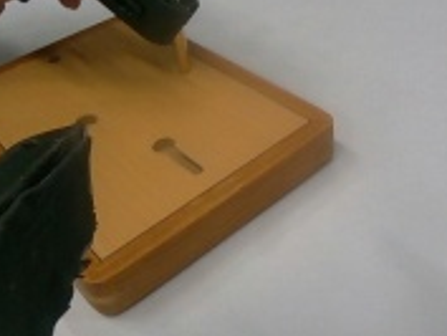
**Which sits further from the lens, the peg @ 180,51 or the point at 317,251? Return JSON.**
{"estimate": "peg @ 180,51"}

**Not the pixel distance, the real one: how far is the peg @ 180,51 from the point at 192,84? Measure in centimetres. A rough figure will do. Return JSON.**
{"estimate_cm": 2}

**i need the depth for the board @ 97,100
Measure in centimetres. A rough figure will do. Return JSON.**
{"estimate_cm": 27}

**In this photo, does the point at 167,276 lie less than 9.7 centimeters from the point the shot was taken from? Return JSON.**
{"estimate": false}

